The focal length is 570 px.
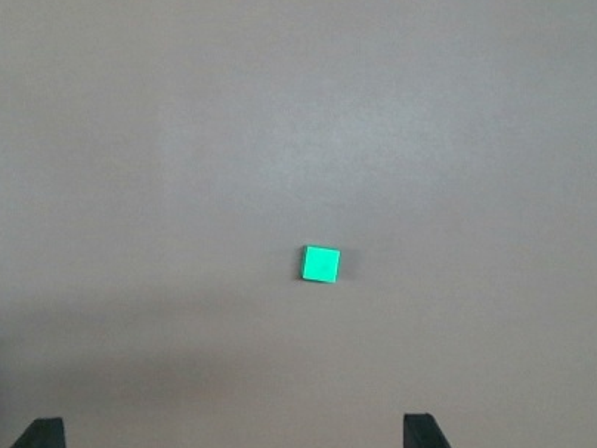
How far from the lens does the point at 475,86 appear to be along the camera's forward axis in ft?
2.16

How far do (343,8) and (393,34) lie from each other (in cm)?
6.4

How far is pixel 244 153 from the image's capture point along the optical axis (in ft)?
2.11

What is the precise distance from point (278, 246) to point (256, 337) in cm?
10.7

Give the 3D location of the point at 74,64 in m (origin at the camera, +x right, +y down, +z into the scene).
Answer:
(-0.251, -0.179, 0.626)

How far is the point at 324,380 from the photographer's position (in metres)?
0.66

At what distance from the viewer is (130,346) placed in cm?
64.2

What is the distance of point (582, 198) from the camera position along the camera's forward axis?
671 millimetres

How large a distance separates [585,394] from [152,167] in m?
0.56

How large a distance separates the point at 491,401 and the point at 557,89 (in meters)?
0.37

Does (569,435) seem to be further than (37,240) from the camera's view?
Yes

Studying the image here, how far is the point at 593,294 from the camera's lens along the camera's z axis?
2.218ft

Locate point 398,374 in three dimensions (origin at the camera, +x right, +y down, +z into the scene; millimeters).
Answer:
(114, 173, 664)

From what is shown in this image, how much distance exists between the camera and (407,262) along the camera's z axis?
66.0 cm

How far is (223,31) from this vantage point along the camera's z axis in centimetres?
63.6

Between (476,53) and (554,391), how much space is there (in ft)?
1.31

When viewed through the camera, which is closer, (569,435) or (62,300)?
(62,300)

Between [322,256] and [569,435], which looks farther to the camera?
[569,435]

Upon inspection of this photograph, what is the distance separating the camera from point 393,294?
661mm

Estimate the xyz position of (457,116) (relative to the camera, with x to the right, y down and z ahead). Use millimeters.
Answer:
(180, -123, 657)

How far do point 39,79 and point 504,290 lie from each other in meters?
0.58
